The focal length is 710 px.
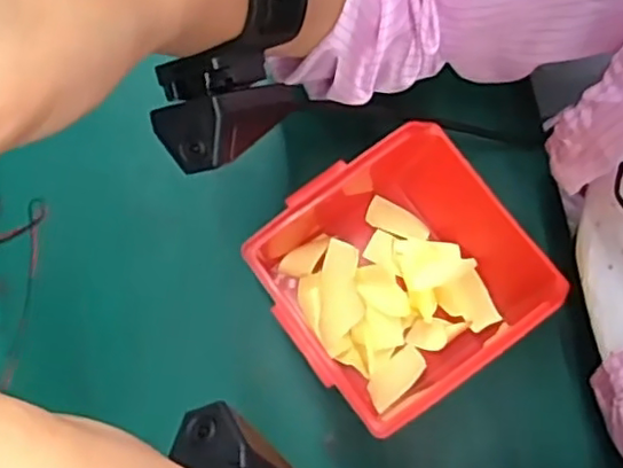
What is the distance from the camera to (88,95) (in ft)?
0.645

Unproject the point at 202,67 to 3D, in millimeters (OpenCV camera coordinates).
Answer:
(-44, -67, 286)

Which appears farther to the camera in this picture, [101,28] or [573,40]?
[573,40]

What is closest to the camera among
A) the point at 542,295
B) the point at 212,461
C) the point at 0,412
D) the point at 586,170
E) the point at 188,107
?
the point at 0,412

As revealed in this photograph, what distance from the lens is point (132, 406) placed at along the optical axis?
405 mm

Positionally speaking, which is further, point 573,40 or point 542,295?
point 542,295

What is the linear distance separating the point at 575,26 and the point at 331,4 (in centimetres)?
11.0

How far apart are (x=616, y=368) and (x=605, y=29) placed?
0.150 metres

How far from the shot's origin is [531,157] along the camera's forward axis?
0.442 meters

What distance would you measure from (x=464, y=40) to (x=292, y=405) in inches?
8.91

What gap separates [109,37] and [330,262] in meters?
0.234

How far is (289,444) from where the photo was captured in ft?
1.341

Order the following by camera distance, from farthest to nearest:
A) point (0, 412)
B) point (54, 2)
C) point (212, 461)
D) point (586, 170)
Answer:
point (586, 170)
point (212, 461)
point (54, 2)
point (0, 412)

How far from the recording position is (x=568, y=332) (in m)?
0.405

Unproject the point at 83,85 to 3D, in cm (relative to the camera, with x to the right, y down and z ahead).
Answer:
(-6.2, -4.1, 19.4)

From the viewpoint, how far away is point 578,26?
0.306 metres

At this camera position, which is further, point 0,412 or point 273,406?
point 273,406

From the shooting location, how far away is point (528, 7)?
313 mm

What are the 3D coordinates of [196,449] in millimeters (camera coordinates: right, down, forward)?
(-39, 72, 238)

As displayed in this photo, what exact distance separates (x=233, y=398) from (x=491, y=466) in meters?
0.155

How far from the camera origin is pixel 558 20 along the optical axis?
0.309 metres

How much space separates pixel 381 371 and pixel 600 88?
19.6 centimetres

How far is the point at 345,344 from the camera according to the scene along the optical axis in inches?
15.90
